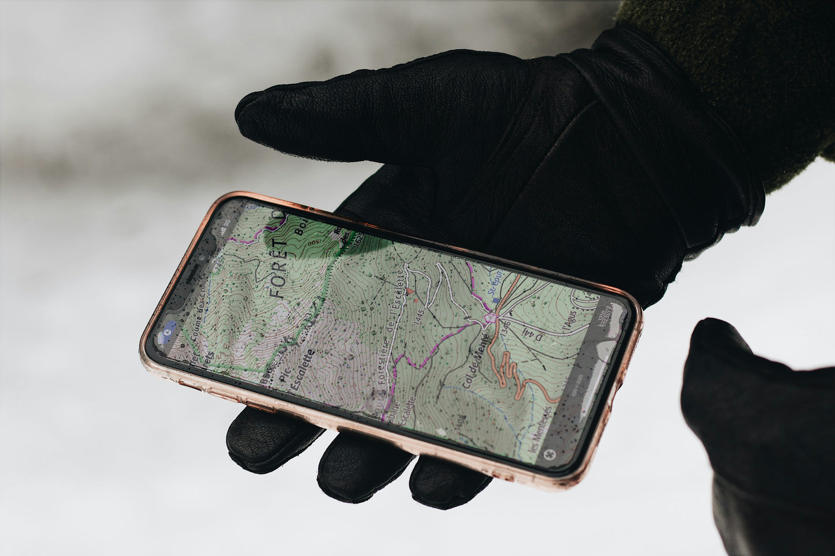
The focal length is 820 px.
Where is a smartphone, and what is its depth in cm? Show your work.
Pixel: (394, 337)
Edges: (169, 287), (615, 387)
Size in pixels = sqrt((615 - 169)^2 + (387 - 287)^2) = 457 px
Actual size ≈ 14.3 cm
Distance from the camera = focal length * actual size / size in pixels = 820 * 14.3 / 457 = 25.7 cm
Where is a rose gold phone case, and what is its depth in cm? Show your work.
Pixel: (382, 433)
Edges: (152, 316), (603, 425)
Size in pixels = sqrt((603 - 152)^2 + (425 - 316)^2) = 464 px
Actual size ≈ 13.9 cm
Distance from the camera = focal length * actual size / size in pixels = 820 * 13.9 / 464 = 24.6 cm
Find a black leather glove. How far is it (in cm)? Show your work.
Pixel: (507, 190)
Edges: (227, 436), (690, 90)
Size in pixels = sqrt((690 - 227)^2 + (436 - 90)^2) = 578 px
Actual size ≈ 19.1 cm
Distance from the camera = focal length * actual size / size in pixels = 820 * 19.1 / 578 = 27.1 cm
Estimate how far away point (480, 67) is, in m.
0.274
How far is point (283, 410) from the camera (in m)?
0.253
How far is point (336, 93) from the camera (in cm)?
26.0
